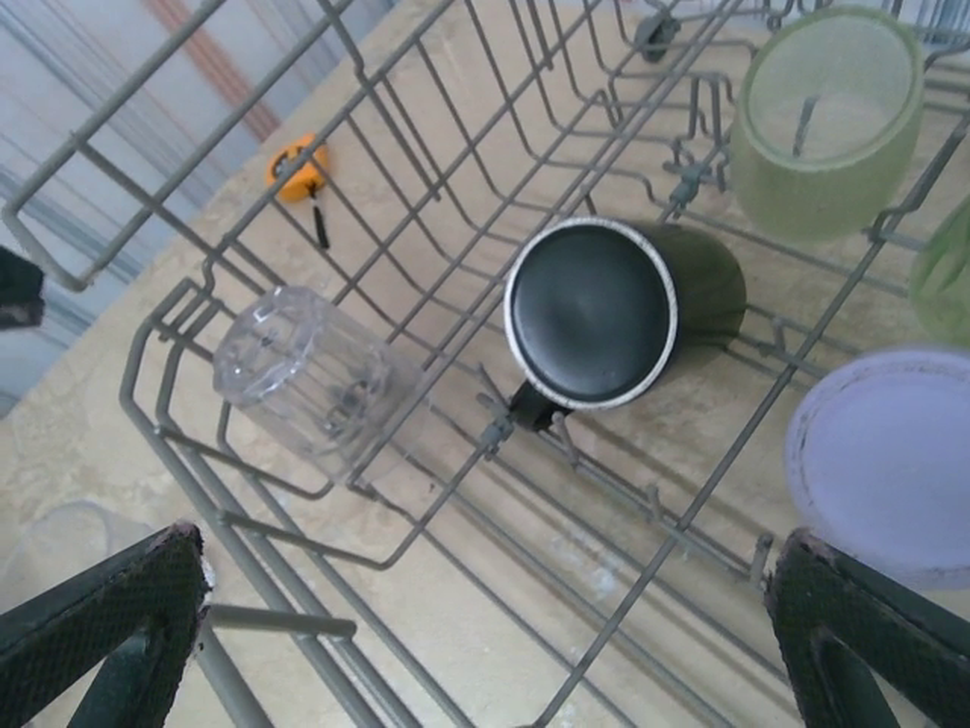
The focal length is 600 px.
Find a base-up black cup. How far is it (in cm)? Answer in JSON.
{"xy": [608, 296], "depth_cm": 24.3}
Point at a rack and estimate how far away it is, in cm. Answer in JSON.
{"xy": [459, 79], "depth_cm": 56.0}
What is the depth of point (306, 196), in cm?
55.3
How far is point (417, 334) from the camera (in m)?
0.43
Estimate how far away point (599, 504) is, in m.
0.33
